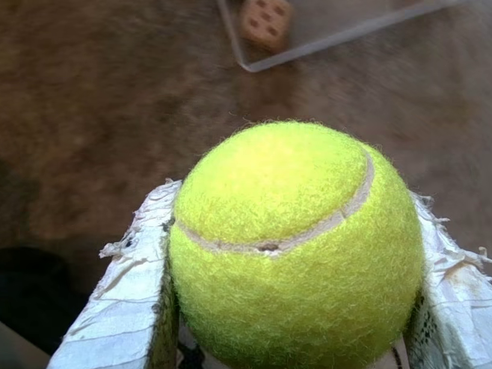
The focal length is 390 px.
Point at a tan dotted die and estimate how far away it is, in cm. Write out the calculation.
Pixel: (266, 22)
Endpoints: (241, 26), (289, 26)
Size in the image = 289 − 241 = 48 px
Physical size ≈ 5.3 cm
Distance from the camera = focal length × physical size ÷ size in the image = 390 × 5.3 ÷ 48 = 43.1 cm
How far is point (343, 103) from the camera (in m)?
0.485
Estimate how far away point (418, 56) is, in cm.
47.2
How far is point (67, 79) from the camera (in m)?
0.495
